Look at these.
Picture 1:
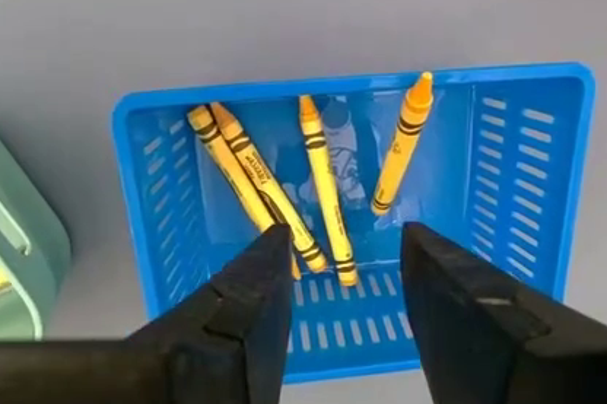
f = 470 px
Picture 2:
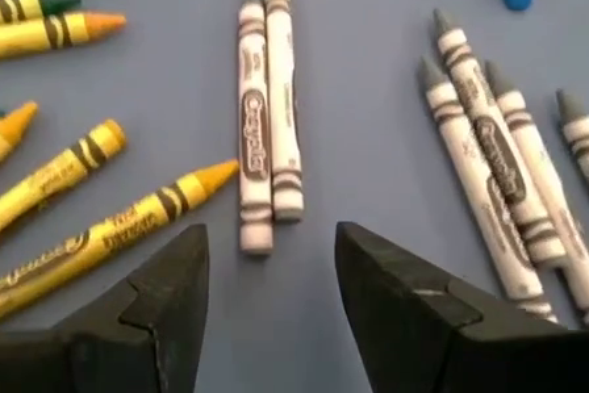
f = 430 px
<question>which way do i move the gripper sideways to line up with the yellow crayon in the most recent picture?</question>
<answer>left</answer>
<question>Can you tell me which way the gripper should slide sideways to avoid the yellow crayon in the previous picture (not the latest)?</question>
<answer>left</answer>
